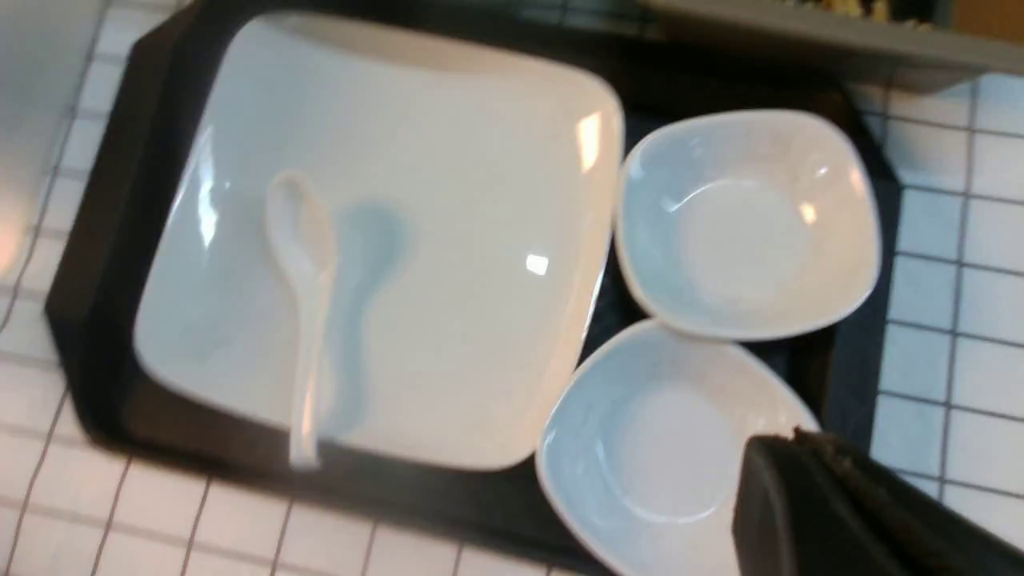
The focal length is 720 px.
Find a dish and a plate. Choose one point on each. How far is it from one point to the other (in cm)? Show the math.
Dish: pixel (748, 238), depth ≈ 41.2 cm
Plate: pixel (450, 137), depth ≈ 43.0 cm
Offset in the image plane ≈ 18.2 cm
Depth offset = 43.0 − 41.2 = 1.8 cm
Total distance = √(offset in the image plane² + depth offset²) = √(18.2² + 1.8²) = 18.3 cm
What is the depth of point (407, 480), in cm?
39.7
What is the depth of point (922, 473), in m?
0.389
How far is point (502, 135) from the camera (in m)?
0.428
